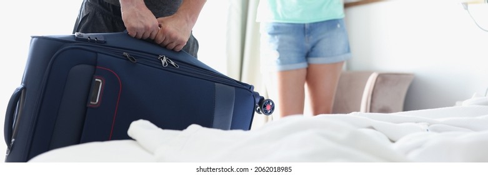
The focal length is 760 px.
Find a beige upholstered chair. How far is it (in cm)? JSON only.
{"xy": [371, 92], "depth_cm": 410.8}
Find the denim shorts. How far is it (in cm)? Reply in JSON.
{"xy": [303, 44], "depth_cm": 320.7}
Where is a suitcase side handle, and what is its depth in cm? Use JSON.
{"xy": [12, 114], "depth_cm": 199.3}
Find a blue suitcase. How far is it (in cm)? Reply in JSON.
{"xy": [117, 92], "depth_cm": 199.7}
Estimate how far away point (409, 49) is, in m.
4.333
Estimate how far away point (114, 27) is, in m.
2.365
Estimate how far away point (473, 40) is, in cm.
392.2
